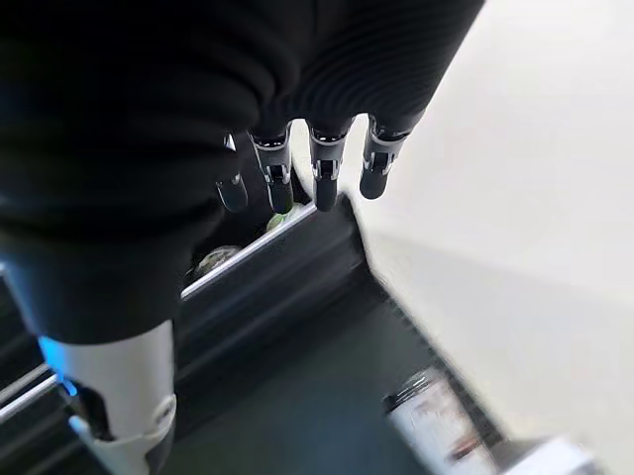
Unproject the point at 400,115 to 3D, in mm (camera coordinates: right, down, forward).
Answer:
(27, -38, 87)

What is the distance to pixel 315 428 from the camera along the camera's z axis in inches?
23.05

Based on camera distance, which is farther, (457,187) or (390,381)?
(390,381)

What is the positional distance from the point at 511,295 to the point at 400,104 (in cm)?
50.1

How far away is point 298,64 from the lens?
6.1 cm

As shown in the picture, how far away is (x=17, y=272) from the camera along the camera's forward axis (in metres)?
0.052

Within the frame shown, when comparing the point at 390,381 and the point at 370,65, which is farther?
the point at 390,381

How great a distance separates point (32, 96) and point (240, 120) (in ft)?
0.102

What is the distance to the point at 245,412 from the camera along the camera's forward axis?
24.81 inches

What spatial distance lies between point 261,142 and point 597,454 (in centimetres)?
71.4

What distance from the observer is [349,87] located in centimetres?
7.5

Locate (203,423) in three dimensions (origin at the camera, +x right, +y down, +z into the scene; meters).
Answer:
(-0.202, 0.350, 0.643)

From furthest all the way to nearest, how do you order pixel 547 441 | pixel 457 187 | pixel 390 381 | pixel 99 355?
pixel 390 381, pixel 457 187, pixel 547 441, pixel 99 355

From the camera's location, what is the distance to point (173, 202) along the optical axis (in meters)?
0.053

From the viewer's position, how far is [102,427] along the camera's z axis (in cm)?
6.2

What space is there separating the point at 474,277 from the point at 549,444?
265 mm

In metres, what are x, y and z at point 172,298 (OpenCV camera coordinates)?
(-0.025, 0.009, 0.060)

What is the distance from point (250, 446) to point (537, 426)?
20.74 inches

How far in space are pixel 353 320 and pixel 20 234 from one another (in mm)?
642

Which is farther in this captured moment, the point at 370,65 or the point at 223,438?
the point at 223,438

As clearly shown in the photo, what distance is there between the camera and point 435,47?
0.065 m

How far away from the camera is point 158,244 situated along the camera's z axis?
53mm

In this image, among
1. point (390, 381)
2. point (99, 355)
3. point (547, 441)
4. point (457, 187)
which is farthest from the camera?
point (390, 381)
